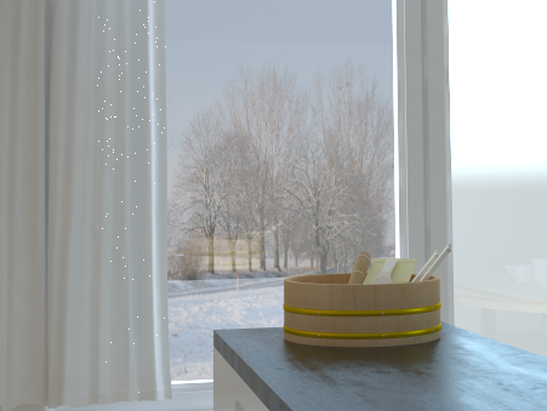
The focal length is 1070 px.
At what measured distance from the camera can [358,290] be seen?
7.94 feet

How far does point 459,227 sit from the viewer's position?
408 centimetres

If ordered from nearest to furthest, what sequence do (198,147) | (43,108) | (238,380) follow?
(238,380) < (43,108) < (198,147)

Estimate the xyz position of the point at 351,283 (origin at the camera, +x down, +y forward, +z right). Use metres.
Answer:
(0.19, 2.69, 0.19)

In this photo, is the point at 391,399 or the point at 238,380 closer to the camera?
the point at 391,399

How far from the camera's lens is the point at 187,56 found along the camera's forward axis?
12.8 ft

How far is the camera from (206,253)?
3917mm

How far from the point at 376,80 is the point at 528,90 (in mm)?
617

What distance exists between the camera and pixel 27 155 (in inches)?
144

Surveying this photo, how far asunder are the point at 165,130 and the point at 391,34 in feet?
3.09

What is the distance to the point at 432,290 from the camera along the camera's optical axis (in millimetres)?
2502

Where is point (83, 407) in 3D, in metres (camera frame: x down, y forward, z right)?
(0.68, 3.82, -0.64)

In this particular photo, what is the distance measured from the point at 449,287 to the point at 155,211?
115 cm

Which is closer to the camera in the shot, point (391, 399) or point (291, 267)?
point (391, 399)

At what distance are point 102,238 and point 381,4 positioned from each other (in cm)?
136

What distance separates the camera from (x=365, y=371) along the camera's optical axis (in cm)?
209

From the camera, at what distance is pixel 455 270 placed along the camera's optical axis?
13.4ft

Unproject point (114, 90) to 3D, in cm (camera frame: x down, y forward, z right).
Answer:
(-39, 368, -54)

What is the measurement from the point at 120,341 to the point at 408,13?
1580 millimetres

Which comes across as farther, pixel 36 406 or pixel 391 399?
pixel 36 406

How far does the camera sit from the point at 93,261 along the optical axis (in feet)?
12.0

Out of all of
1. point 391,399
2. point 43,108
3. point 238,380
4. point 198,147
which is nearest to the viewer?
point 391,399

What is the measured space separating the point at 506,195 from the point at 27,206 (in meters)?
1.77
